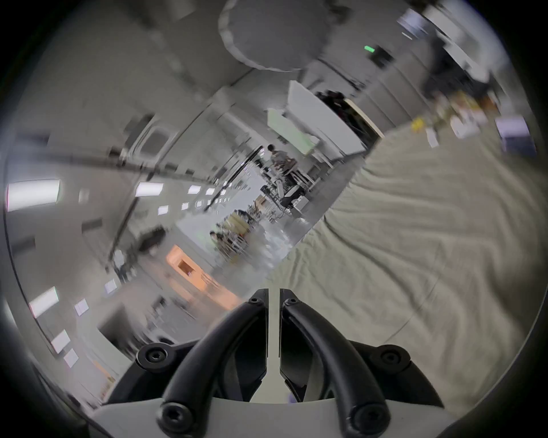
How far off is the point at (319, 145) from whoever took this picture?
roughly 373.3 cm
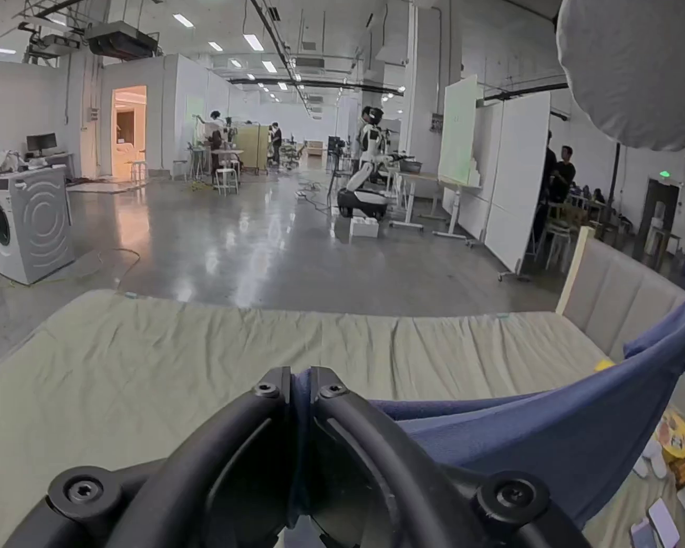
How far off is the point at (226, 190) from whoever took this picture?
roughly 509.5 cm
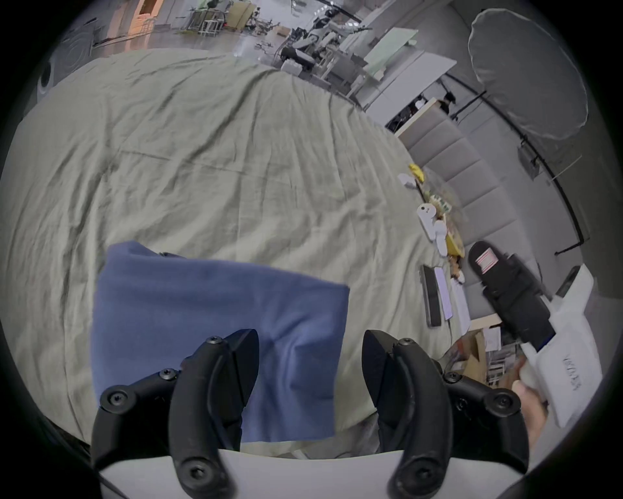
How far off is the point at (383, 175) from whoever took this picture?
roughly 52.0 cm
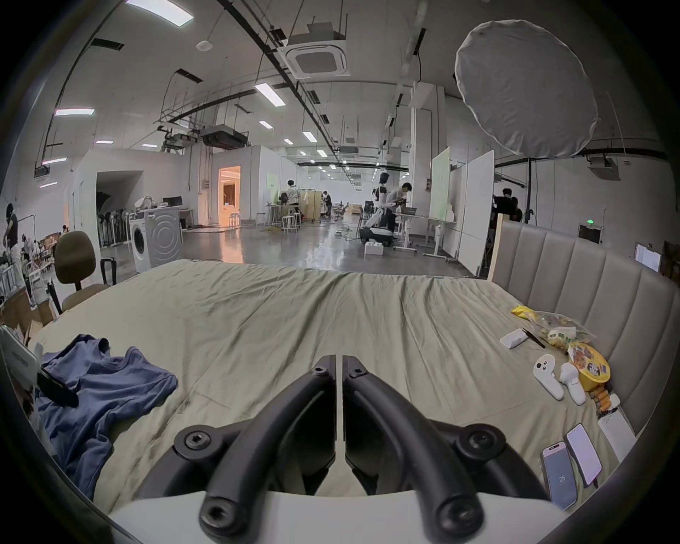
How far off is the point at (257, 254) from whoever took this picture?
roughly 341.0 cm
